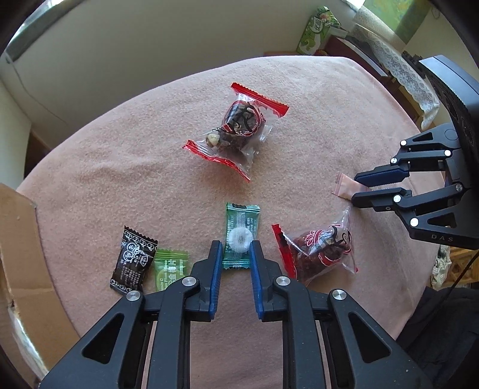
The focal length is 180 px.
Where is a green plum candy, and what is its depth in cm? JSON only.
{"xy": [171, 269], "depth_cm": 10.9}
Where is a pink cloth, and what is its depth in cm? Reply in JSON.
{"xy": [120, 168], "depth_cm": 12.8}
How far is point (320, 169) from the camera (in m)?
0.156
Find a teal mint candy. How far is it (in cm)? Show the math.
Position in the image: (241, 236)
Opposite edges: (239, 268), (243, 205)
Apparent span = √((243 − 239)² + (268 − 205)²) = 63 px
Actual span ≈ 4.4 cm
Distance = focal length × actual span ÷ apparent span = 180 × 4.4 ÷ 63 = 12.6 cm
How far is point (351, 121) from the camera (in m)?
0.186
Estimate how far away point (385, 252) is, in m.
0.137
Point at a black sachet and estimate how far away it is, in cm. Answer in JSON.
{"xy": [132, 260], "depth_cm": 10.4}
